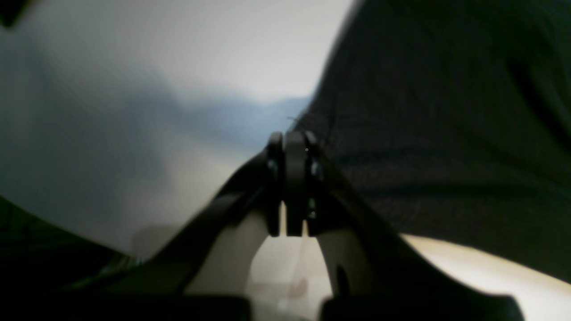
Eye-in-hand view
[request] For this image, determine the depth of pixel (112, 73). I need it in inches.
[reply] About 9.9 inches.
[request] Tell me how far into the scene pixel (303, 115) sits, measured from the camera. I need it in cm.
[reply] The camera is 22.9 centimeters from pixel (303, 115).
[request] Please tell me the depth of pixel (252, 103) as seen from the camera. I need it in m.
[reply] 0.238 meters from the camera.
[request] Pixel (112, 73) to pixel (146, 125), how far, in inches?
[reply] About 2.8 inches, straight-line.
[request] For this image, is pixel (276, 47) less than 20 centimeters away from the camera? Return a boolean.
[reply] False
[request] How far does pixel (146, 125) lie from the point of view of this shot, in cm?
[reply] About 24.1 centimeters.
